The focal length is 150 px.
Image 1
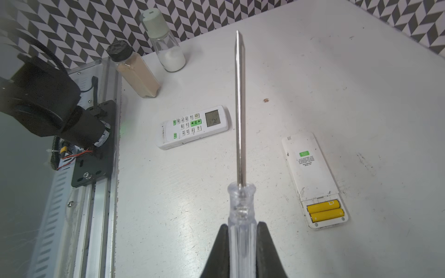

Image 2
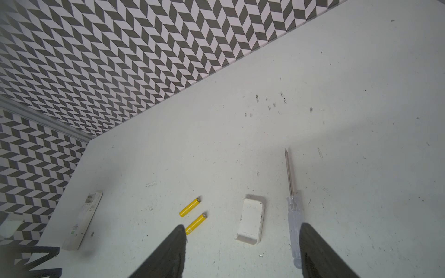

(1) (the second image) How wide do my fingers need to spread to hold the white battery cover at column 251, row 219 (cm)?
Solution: Somewhere near 3 centimetres.
